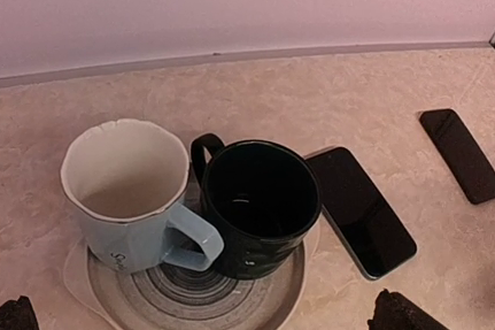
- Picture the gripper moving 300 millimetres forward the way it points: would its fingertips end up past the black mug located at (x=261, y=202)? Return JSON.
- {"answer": true}
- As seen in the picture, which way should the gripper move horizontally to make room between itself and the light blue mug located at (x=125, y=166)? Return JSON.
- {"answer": "right"}
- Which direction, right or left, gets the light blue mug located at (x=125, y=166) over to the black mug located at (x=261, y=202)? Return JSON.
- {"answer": "right"}
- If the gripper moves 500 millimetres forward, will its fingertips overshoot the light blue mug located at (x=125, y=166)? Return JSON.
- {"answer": true}
